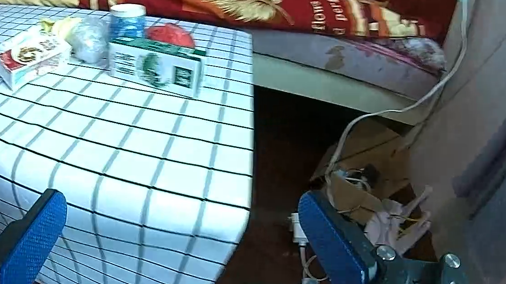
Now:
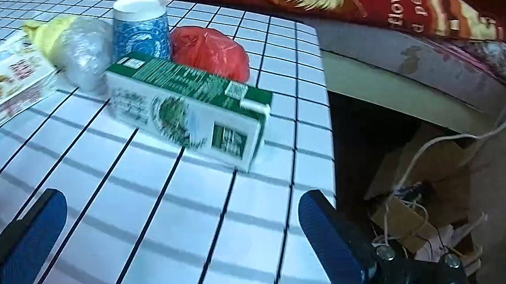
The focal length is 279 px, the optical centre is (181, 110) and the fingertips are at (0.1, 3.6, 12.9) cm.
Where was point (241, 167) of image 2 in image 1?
[190, 95]
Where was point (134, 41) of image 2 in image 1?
[125, 30]
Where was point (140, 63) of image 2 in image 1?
[130, 39]
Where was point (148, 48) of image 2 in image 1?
[133, 34]
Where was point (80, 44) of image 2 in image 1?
[87, 32]
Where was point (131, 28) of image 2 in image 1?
[123, 21]
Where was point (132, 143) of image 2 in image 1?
[123, 87]
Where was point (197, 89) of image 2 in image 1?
[165, 50]
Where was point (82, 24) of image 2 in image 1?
[88, 20]
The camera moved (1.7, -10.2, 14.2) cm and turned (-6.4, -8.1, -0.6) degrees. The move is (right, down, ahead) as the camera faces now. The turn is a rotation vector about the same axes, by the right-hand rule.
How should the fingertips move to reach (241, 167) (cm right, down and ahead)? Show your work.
Match in image 1: (190, 95)
Lens distortion: small
Corrected for the turn = (190, 95) rotated by (6.4, 8.1, 0.6) degrees = (231, 63)
Parallax in y = 63 - 167 = -104 px
Pixels from centre = 63 - 110 = -47 px
Depth = (focal length * move down - pixels from centre * move ahead) / parallax = (279 * (-10.2) - (-47) * 14.2) / (-104) = (-2845.8 - (-667.4)) / (-104) = -2178.4 / (-104) = 20.9 cm
Right of the camera ~ 4.7 cm
Down from the camera ~ 4.4 cm
From the fingertips = (right, down, depth) - fingertips = (4.7, 4.4, 20.9) - (0.1, 3.6, 12.9) = (4.6, 0.8, 8.0) cm
Would the fingertips close on that exact spot? no
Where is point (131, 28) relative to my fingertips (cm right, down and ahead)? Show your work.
Match in image 1: (123, 21)
Lens distortion: too large to triangulate
Estimated depth ~ 24.7 cm
Right of the camera ~ -4.6 cm
Down from the camera ~ -7.6 cm
From the fingertips = (right, down, depth) - fingertips = (-4.6, -7.6, 24.7) - (0.1, 3.6, 12.9) = (-4.7, -11.2, 11.8) cm
Would the fingertips close on that exact spot? no
